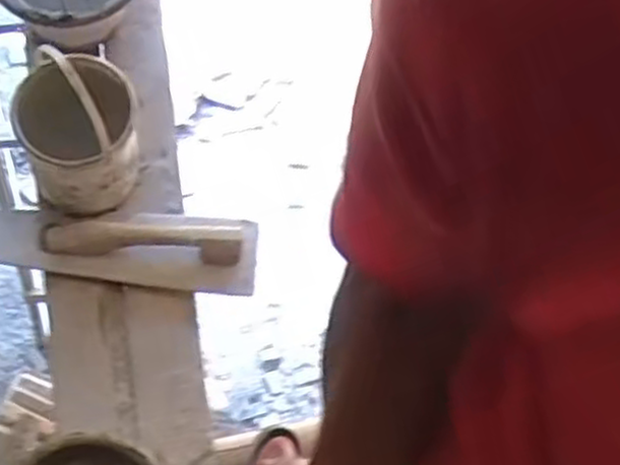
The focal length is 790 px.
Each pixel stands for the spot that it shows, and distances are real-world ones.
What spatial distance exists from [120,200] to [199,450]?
0.429m

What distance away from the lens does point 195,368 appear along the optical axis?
1268mm

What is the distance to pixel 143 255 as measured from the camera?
4.083 ft

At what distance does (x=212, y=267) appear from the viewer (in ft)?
4.152

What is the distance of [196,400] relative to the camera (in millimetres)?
1230

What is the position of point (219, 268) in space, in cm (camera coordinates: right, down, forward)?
(-14.7, 5.8, 126.8)

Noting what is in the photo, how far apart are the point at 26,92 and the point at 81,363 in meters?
0.431

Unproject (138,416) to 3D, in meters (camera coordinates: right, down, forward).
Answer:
(-0.267, 0.289, 1.200)

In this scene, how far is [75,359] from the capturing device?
1224 millimetres

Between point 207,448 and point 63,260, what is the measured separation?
38.7cm

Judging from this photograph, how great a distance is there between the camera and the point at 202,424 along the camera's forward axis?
1222 mm

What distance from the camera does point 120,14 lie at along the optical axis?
1339 millimetres

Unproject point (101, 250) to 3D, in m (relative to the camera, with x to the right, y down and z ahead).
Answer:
(-0.341, 0.027, 1.264)

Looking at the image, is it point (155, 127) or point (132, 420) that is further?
point (155, 127)

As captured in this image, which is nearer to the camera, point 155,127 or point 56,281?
point 56,281

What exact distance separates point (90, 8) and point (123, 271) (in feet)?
1.496

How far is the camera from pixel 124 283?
1.273m

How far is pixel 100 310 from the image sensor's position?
4.127 ft

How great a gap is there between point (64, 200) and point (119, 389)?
32.1 cm

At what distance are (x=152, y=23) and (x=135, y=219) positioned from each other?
1.274ft
